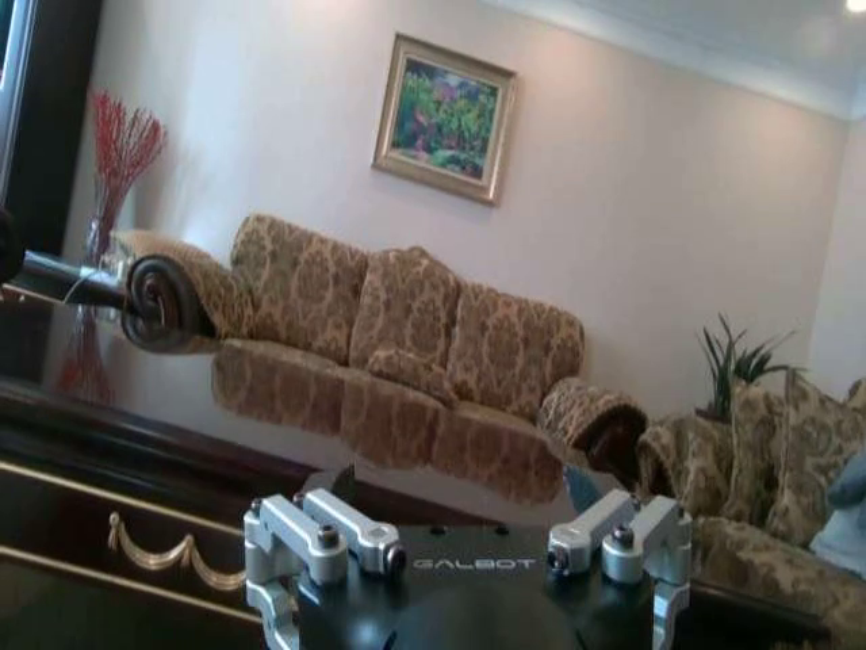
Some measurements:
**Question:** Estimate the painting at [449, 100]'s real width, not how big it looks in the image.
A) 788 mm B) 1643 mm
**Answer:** A)

